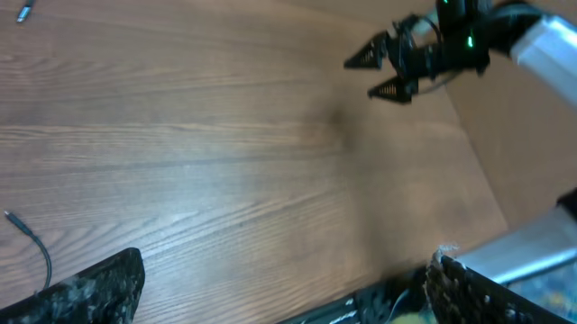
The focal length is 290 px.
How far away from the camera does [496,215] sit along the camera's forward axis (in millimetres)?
886

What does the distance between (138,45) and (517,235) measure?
2.238 ft

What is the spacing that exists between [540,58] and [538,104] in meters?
0.58

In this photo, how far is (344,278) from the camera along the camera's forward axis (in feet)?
1.87

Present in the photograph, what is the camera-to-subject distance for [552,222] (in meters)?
0.34

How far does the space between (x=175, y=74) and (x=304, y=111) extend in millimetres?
285

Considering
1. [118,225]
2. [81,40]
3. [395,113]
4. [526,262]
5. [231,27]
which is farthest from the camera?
[395,113]

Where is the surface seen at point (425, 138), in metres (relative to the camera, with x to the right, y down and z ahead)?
(0.404, -0.073, 0.864)

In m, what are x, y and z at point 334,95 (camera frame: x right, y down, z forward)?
(0.116, -0.171, 0.748)

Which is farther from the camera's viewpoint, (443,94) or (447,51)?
(443,94)

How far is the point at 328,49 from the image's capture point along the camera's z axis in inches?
31.67

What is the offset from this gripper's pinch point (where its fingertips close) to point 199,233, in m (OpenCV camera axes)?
(-0.146, 0.082, 0.383)

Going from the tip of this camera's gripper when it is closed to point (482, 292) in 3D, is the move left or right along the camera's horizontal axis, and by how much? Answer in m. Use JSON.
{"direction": "right", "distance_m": 0.048}

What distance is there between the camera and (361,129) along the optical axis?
0.75 meters

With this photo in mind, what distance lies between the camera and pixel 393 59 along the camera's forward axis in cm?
48.9

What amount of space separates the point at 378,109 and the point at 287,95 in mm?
285

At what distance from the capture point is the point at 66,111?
1.482 feet

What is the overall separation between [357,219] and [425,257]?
0.21 meters

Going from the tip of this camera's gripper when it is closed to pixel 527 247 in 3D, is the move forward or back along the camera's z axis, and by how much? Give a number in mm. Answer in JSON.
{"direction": "forward", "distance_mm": 267}

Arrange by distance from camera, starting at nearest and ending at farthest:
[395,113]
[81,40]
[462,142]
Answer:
[81,40] < [395,113] < [462,142]

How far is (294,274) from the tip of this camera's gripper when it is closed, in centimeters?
46.2

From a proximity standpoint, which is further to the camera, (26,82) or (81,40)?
(81,40)

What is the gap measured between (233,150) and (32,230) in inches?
12.39

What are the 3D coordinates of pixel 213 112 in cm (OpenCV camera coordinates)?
(-14.8, -9.7, 56.9)

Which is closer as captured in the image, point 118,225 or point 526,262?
point 526,262

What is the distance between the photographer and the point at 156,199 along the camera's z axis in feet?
1.53

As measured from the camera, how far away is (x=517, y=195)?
2.853 feet
